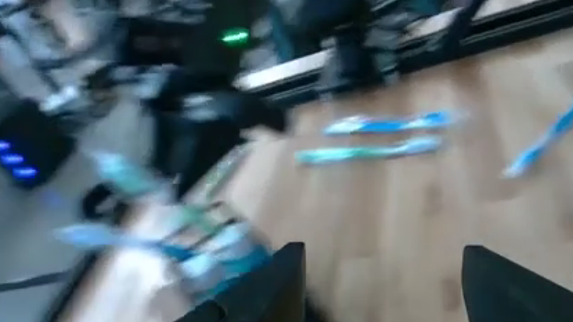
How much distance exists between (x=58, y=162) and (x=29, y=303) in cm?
165.3

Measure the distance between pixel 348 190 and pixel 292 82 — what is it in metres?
0.334

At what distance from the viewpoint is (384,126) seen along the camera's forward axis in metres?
0.613

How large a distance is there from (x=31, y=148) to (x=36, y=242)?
1.019 m

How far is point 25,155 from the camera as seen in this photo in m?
3.554

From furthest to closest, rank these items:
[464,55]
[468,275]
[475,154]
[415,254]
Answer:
[464,55], [475,154], [415,254], [468,275]

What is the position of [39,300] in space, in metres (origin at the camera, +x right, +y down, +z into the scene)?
(-1.218, 0.699, 2.331)

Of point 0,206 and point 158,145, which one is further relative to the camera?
point 0,206

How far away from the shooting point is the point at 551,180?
410 mm

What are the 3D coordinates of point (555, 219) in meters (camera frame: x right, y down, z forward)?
(0.242, 0.052, 0.373)

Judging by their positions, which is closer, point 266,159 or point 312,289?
point 312,289

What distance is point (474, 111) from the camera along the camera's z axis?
0.553 m

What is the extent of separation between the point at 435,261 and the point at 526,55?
375 mm

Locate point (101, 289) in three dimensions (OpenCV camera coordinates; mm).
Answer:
(-235, 166, 595)

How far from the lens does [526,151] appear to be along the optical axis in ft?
1.497

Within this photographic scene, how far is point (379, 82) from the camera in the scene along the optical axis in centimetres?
71.1

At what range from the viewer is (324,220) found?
0.513m

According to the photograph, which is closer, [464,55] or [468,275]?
[468,275]

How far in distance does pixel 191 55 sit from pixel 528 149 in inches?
13.94

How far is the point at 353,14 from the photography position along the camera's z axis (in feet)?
2.083

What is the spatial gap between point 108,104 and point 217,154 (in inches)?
178.91

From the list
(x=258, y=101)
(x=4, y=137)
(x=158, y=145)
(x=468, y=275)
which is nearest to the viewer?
(x=468, y=275)

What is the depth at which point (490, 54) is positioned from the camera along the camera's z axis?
64.5 centimetres
